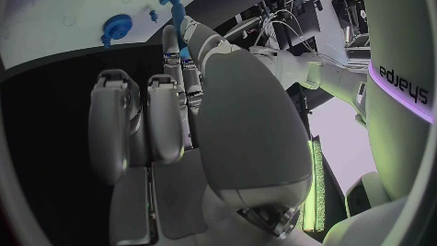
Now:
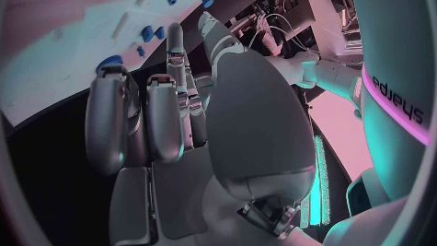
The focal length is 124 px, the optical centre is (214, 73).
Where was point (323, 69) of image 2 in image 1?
[327, 71]
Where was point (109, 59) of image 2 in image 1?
[119, 16]
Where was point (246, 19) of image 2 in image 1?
[252, 20]
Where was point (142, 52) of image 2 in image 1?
[154, 17]
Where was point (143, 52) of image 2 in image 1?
[155, 17]
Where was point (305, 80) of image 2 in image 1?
[309, 80]
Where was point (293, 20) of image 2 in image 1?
[298, 28]
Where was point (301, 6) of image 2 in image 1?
[307, 15]
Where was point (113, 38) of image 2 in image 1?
out of view
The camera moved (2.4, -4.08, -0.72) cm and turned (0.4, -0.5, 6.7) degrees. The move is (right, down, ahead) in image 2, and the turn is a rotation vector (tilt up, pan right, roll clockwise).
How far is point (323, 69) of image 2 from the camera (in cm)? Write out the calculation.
Match in image 1: (327, 71)
Lens distortion: too large to triangulate
Estimated depth ≈ 35.5 cm
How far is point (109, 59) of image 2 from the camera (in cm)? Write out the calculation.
Match in image 1: (119, 16)
Lens distortion: too large to triangulate
Estimated depth ≈ 19.2 cm
